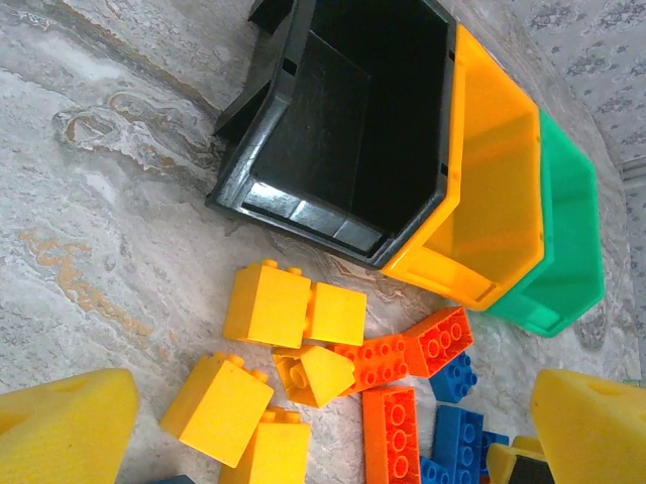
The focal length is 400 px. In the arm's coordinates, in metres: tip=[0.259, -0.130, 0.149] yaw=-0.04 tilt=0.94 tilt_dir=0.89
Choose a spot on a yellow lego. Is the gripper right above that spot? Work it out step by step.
Yellow lego: pixel (214, 413)
Going straight down, the gripper lands at: (160, 366)
Gap right in the picture ≈ 0.017 m
Gap up in the picture ≈ -0.019 m
Picture right, in the arm's axes = (cos(yaw), sin(yaw)) = (cos(-0.04), sin(-0.04)) = (0.999, -0.040)
Picture up, in the arm's axes = (-sin(yaw), cos(yaw)) = (0.040, 0.999)
Move = gap right × picture right + gap up × picture up = 0.017 × (0.999, -0.040) + (-0.019) × (0.040, 0.999) = (0.016, -0.020) m
Goal = tip + move = (0.259, -0.130) + (0.016, -0.020) = (0.275, -0.150) m
Distance to move = √(0.016² + (-0.020)²) = 0.026 m
Lined up (within 0.02 m)? 0.026 ≥ 0.02, so no
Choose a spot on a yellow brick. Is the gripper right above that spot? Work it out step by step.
Yellow brick: pixel (315, 373)
Going straight down, the gripper lands at: (160, 366)
Gap right in the picture ≈ 0.072 m
Gap up in the picture ≈ -0.004 m
Picture right, in the arm's axes = (cos(yaw), sin(yaw)) = (cos(-0.04), sin(-0.04)) = (0.999, -0.040)
Picture up, in the arm's axes = (-sin(yaw), cos(yaw)) = (0.040, 0.999)
Move = gap right × picture right + gap up × picture up = 0.072 × (0.999, -0.040) + (-0.004) × (0.040, 0.999) = (0.072, -0.007) m
Goal = tip + move = (0.259, -0.130) + (0.072, -0.007) = (0.331, -0.137) m
Distance to move = √(0.072² + (-0.007)²) = 0.072 m
Lined up (within 0.02 m)? 0.072 ≥ 0.02, so no
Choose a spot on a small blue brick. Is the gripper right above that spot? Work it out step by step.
Small blue brick: pixel (451, 383)
Going straight down, the gripper lands at: (160, 366)
Gap right in the picture ≈ 0.211 m
Gap up in the picture ≈ -0.018 m
Picture right, in the arm's axes = (cos(yaw), sin(yaw)) = (cos(-0.04), sin(-0.04)) = (0.999, -0.040)
Picture up, in the arm's axes = (-sin(yaw), cos(yaw)) = (0.040, 0.999)
Move = gap right × picture right + gap up × picture up = 0.211 × (0.999, -0.040) + (-0.018) × (0.040, 0.999) = (0.210, -0.026) m
Goal = tip + move = (0.259, -0.130) + (0.210, -0.026) = (0.469, -0.156) m
Distance to move = √(0.210² + (-0.026)²) = 0.212 m
Lined up (within 0.02 m)? 0.212 ≥ 0.02, so no
